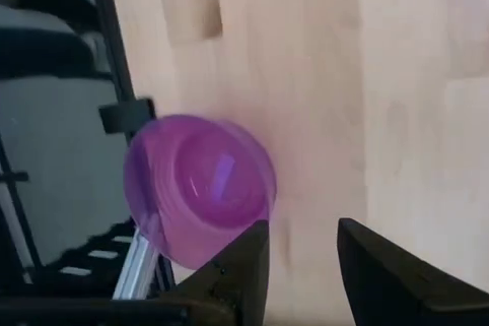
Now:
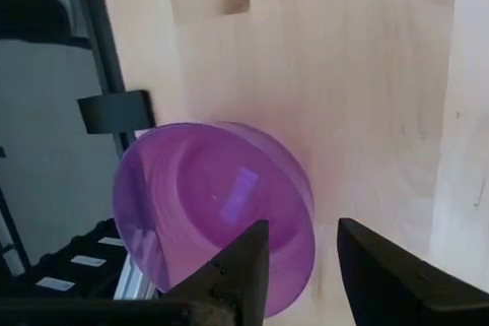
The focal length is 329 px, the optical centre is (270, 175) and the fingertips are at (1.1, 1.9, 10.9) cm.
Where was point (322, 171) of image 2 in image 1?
[283, 156]
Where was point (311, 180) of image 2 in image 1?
[275, 163]
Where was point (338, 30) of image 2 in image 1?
[287, 48]
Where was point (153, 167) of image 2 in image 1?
[155, 155]
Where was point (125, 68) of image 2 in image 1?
[135, 82]
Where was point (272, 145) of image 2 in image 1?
[245, 136]
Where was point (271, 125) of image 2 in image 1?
[243, 121]
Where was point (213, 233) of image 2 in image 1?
[202, 211]
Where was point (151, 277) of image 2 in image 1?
[154, 252]
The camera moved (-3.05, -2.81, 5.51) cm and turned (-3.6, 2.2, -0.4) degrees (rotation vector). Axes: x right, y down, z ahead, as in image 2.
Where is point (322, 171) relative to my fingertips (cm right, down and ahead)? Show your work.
Match in image 1: (283, 156)
Lens distortion: small
Without the rotation = (283, 156) rotated by (3.6, -2.2, 0.4) degrees = (271, 135)
Shift in x = 271 − 322 = -51 px
Pixels from centre = 271 − 270 = 1 px
Depth = (focal length × move right − pixels from centre × move ahead) / shift = (329 × (-3.05) − 1 × 5.51) / (-51) = (-1003.45 − 5.51) / (-51) = -1008.96 / (-51) = 19.8 cm
Right of the camera = (x − centre x) × depth / focal length = (322 − 270) × 19.8 / 329 = 3.1 cm
Down from the camera = (y − centre y) × depth / focal length = (171 − 175) × 19.8 / 329 = -0.2 cm
From the fingertips = (right, down, depth) − fingertips = (3.1, -0.2, 19.8) − (1.1, 1.9, 10.9) = (2.0, -2.1, 8.9) cm
Between the fingers? no
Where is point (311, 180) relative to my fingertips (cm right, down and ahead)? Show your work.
Match in image 1: (275, 163)
Lens distortion: small
Without the rotation = (275, 163) rotated by (3.6, -2.2, 0.4) degrees = (263, 142)
Shift in x = 263 − 311 = -48 px
Pixels from centre = 263 − 270 = -7 px
Depth = (focal length × move right − pixels from centre × move ahead) / shift = (329 × (-3.05) − (-7) × 5.51) / (-48) = (-1003.45 − (-38.57)) / (-48) = -964.88 / (-48) = 20.1 cm
Right of the camera = (x − centre x) × depth / focal length = (311 − 270) × 20.1 / 329 = 2.5 cm
Down from the camera = (y − centre y) × depth / focal length = (180 − 175) × 20.1 / 329 = 0.3 cm
From the fingertips = (right, down, depth) − fingertips = (2.5, 0.3, 20.1) − (1.1, 1.9, 10.9) = (1.4, -1.6, 9.2) cm
Between the fingers? no
